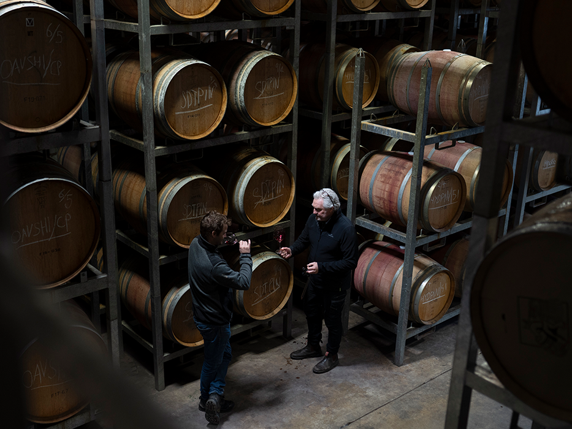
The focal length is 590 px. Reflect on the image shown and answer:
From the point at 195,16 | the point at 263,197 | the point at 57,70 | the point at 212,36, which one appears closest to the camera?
the point at 57,70

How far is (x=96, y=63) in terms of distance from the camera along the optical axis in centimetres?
448

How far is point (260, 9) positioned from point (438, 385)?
4311mm

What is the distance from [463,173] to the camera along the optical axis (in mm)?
6819

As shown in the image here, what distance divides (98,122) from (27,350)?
1804 millimetres

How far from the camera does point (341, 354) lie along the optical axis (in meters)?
6.96

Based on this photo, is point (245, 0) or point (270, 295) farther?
point (270, 295)

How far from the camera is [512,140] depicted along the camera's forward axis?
204 centimetres

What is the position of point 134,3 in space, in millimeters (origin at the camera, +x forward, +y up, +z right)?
(5215, 1876, -1349)

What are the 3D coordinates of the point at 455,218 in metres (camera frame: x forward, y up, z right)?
(6.72, -0.04, 1.90)

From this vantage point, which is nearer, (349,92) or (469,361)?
(469,361)

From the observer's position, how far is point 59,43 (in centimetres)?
397

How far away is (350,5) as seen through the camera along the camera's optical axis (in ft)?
22.5

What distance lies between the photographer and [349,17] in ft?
22.8

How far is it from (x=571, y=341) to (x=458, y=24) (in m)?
9.00

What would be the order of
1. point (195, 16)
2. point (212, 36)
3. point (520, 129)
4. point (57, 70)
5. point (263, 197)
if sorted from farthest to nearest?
point (212, 36) → point (263, 197) → point (195, 16) → point (57, 70) → point (520, 129)

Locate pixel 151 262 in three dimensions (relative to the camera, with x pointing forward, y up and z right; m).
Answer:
(5.71, -0.47, -1.31)

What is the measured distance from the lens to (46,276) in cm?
432

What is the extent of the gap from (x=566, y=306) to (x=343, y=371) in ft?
16.5

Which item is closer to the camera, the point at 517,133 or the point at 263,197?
the point at 517,133

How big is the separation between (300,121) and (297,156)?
24.4 inches

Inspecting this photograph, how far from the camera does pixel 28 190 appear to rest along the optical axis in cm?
403

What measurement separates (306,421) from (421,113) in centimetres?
324
